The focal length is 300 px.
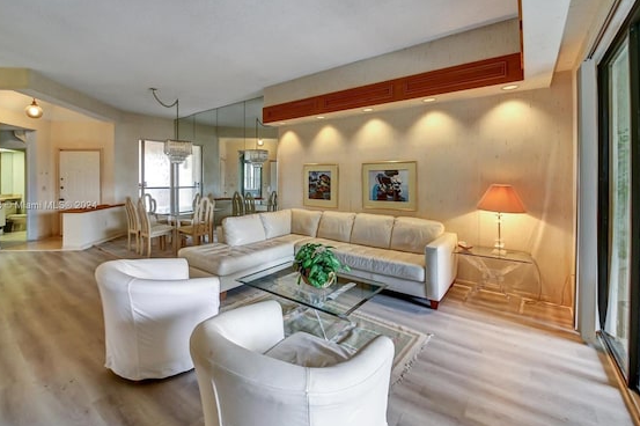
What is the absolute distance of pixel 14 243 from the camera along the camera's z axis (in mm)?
6344

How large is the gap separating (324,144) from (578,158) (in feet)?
10.8

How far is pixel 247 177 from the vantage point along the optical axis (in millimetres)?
6958

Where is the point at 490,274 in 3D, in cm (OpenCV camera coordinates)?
(191, 69, 339)

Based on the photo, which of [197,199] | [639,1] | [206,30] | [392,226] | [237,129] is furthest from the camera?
[237,129]

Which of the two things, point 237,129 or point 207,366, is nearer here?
point 207,366

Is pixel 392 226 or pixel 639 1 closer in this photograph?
pixel 639 1

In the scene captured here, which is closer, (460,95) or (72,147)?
(460,95)

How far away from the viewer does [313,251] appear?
2614 mm

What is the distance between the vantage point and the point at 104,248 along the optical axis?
19.6 ft

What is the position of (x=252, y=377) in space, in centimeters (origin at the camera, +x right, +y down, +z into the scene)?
(-22, 54, 100)

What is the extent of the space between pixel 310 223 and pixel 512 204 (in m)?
2.74

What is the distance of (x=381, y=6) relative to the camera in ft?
9.27

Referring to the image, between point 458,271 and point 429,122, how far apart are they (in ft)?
6.52

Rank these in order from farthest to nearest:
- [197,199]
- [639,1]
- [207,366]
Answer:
[197,199], [639,1], [207,366]

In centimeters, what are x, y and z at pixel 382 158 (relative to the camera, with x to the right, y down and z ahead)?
(92, -82, 440)

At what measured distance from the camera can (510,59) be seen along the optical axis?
3.04m

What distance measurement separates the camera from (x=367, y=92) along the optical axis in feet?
13.4

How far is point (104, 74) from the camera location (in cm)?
461

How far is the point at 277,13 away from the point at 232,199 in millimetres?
4916

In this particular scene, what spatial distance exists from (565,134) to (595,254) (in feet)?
4.56

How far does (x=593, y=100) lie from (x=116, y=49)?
510 cm

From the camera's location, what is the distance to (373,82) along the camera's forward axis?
4126 millimetres
